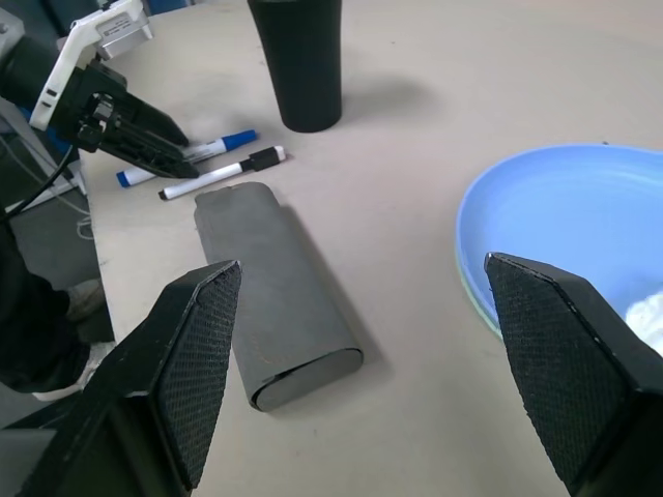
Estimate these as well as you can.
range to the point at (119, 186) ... 14.7 inches.
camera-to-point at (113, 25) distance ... 11.8 inches.
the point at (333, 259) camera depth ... 11.0 inches.
